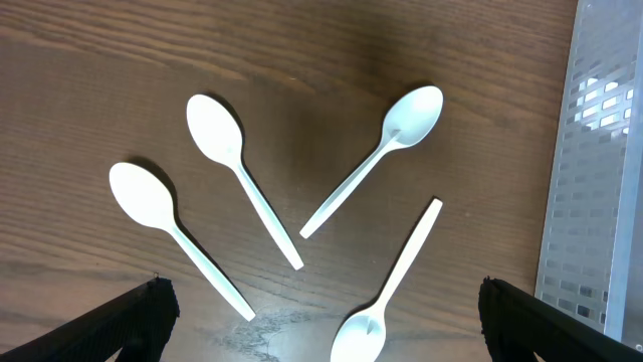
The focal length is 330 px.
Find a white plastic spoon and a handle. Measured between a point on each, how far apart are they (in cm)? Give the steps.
White plastic spoon: at (215, 131), depth ≈ 27.4 cm
Handle: at (215, 277), depth ≈ 27.1 cm
Gap in the image plane ≈ 12.2 cm
Depth gap = 27.4 − 27.1 = 0.3 cm
Straight-line distance = √(gap in the image plane² + depth gap²) = √(12.2² + 0.3²) = 12.2 cm
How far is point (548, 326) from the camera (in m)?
0.07
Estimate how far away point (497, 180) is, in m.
0.28
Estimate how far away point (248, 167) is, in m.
0.28
